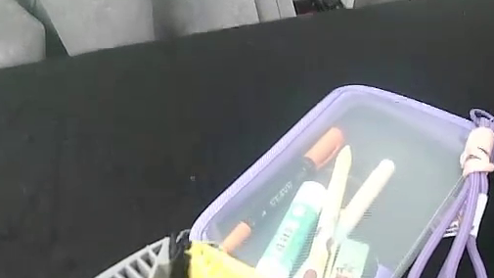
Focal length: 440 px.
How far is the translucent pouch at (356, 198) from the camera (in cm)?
30.4
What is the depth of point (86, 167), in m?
0.35
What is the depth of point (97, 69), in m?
0.43
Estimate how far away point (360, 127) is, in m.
0.35
